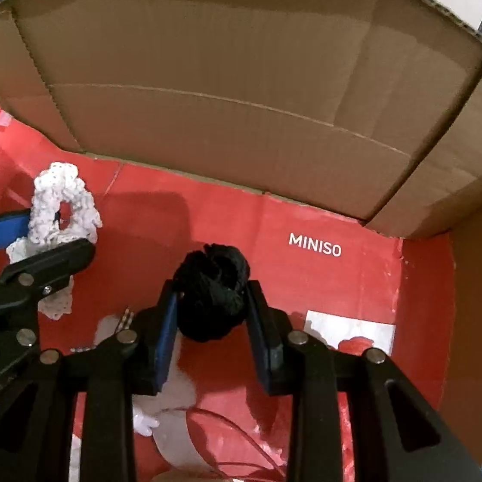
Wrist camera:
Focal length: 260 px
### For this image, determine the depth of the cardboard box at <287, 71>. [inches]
3.4 in

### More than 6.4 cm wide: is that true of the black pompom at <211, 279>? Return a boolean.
false

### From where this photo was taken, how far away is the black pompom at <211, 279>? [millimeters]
104 mm

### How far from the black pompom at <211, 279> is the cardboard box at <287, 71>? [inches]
3.4 in

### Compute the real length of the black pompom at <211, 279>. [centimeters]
4.2 cm

